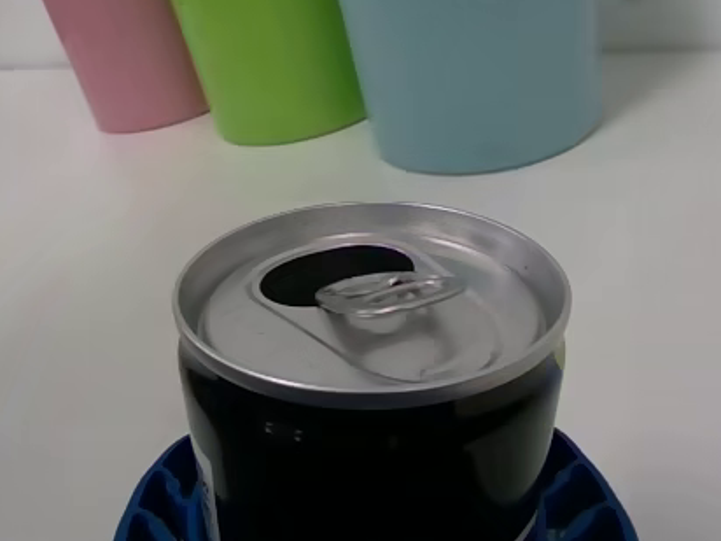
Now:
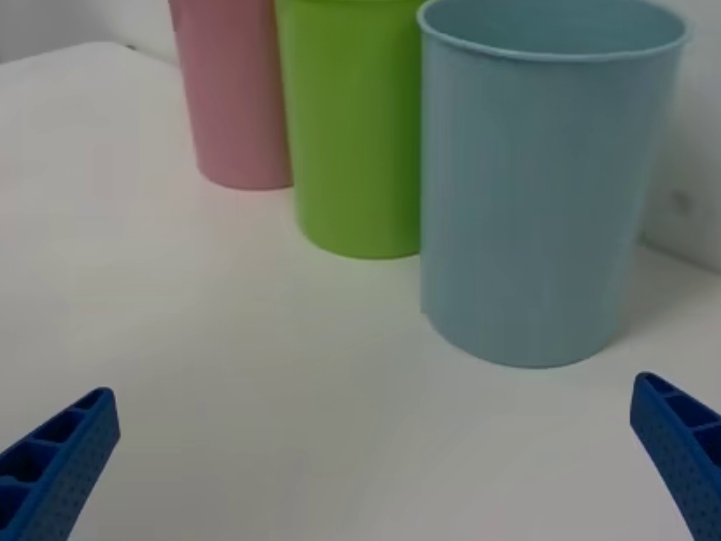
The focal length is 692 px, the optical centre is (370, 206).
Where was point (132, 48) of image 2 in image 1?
[9, 69]
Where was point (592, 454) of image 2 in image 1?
[627, 213]
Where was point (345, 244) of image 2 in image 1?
[278, 129]
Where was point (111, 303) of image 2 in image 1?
[13, 253]
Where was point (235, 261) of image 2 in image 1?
[156, 181]
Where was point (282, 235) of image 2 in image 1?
[206, 149]
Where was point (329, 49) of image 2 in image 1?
out of view
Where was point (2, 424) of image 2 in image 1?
out of view
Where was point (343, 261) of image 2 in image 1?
[281, 149]
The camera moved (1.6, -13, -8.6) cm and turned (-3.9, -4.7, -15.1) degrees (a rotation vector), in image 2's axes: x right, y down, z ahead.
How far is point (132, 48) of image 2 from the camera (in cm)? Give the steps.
Same point in image 1: (9, 69)
Lens distortion: small
With the camera's turn undone = (9, 69) rotated by (3.9, 4.7, 15.1) degrees = (124, -56)
Disparity in y = -56 − 48 = -104 px
Pixels from centre = -56 − 206 = -262 px
Depth = (focal length × move down − pixels from centre × move ahead) / disparity = (692 × (-13) − (-262) × (-8.6)) / (-104) = (-8996 − 2253.2) / (-104) = -11249.2 / (-104) = 108.2 cm
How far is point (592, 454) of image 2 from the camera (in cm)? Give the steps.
Same point in image 1: (627, 213)
Lens distortion: small
With the camera's turn undone = (627, 213) rotated by (3.9, 4.7, 15.1) degrees = (688, 242)
Disparity in y = 242 − 454 = -212 px
Pixels from centre = 242 − 206 = 36 px
Depth = (focal length × move down − pixels from centre × move ahead) / disparity = (692 × (-13) − 36 × (-8.6)) / (-212) = (-8996 − (-309.6)) / (-212) = -8686.4 / (-212) = 41.0 cm
